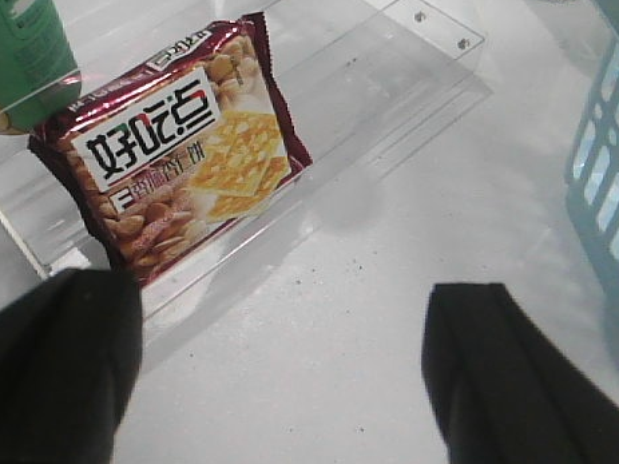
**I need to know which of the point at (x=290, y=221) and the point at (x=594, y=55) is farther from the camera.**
point at (x=594, y=55)

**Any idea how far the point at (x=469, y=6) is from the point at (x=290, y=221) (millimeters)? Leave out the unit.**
265

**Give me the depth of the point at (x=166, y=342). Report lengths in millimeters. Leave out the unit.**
395

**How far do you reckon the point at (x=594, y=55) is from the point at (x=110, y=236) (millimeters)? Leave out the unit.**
395

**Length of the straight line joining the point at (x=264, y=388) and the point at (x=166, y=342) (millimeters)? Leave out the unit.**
65

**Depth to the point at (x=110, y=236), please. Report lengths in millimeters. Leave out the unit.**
359

